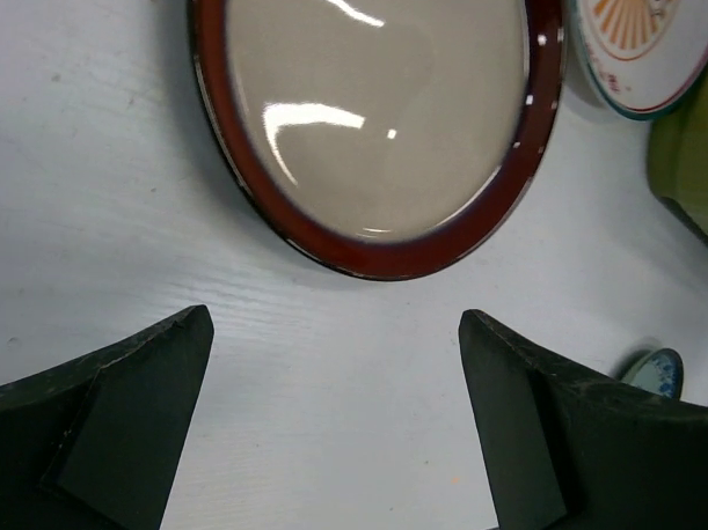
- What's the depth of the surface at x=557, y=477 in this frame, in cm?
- It's 7.9 centimeters away.
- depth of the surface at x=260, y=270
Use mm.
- Depth: 206 millimeters.
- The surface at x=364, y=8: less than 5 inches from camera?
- Nope.
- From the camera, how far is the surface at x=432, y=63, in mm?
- Maybe 229 millimeters.
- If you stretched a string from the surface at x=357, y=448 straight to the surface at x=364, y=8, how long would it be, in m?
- It's about 0.232 meters.
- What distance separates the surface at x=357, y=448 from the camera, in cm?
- 26.7 centimeters, roughly.
